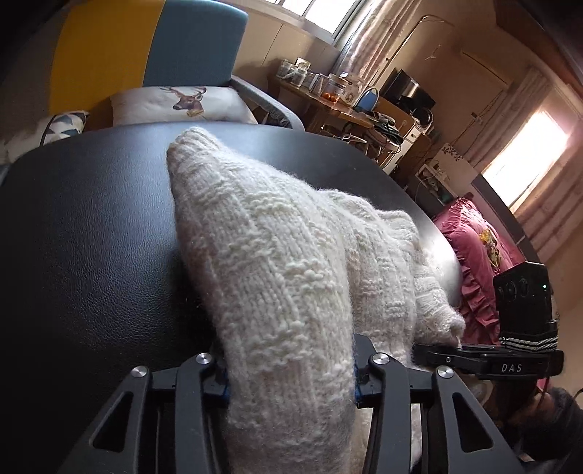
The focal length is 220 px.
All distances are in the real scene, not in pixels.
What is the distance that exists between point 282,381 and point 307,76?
54.69 inches

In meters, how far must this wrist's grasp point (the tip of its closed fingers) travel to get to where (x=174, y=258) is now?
0.116

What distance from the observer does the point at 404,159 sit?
2276 mm

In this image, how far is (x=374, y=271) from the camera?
149 mm

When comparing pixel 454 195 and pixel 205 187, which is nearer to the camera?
pixel 205 187

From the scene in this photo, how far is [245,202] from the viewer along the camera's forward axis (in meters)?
0.092

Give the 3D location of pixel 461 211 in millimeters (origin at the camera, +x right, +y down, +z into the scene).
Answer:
(1129, -289, 1143)

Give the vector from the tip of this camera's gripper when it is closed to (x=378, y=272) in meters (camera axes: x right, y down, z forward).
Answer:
(0.062, -0.023, 0.019)

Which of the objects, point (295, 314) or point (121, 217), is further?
point (121, 217)

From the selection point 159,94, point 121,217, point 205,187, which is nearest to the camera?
point 205,187

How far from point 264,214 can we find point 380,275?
0.329 feet

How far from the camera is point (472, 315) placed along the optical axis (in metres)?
0.689

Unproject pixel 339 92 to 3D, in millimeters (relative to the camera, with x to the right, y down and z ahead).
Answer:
(297, -990, 1078)

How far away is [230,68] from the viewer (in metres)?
0.679

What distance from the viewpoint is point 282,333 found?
2.92 inches

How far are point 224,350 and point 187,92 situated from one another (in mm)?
812

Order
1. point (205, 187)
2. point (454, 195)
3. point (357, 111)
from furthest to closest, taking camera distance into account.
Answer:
point (454, 195), point (357, 111), point (205, 187)

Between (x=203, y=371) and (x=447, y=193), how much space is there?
2823 mm

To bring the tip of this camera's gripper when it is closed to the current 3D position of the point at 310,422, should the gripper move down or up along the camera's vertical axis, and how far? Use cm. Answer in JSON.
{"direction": "down", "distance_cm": 2.5}

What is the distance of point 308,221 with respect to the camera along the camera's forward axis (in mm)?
96

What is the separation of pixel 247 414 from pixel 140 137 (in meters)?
0.375

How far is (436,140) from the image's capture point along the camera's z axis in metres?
2.081

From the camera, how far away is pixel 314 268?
8.5 cm

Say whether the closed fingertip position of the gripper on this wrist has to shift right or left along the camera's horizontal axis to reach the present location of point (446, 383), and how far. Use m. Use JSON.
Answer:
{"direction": "right", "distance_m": 0.061}

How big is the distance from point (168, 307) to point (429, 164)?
290.2 cm

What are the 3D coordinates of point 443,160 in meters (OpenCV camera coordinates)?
(1.848, -1.147, 2.069)

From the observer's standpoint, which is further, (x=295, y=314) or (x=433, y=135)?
(x=433, y=135)
